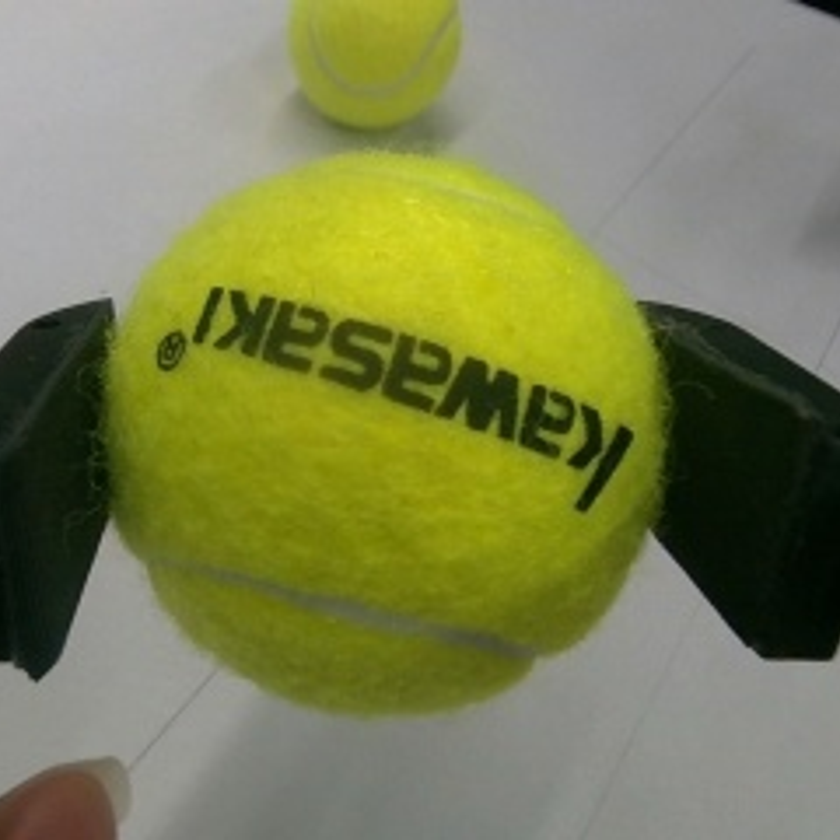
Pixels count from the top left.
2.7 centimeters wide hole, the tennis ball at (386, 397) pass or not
No

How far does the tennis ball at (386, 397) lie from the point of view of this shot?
7.7 centimeters

